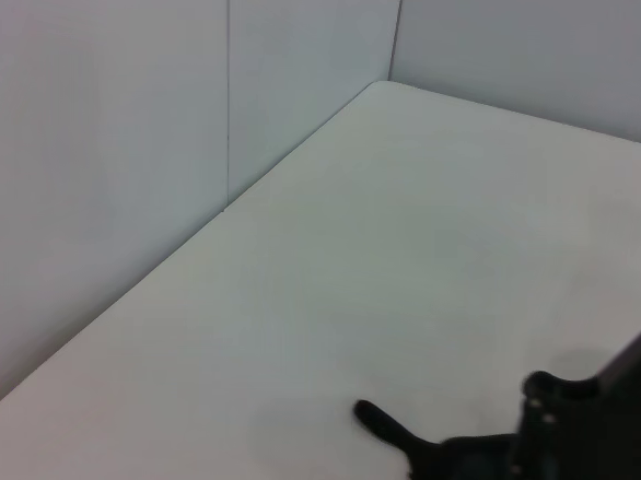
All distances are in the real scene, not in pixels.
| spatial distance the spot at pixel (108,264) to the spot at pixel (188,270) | 7 cm |
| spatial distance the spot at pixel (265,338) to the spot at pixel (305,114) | 31 cm |
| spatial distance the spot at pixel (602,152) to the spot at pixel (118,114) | 56 cm |
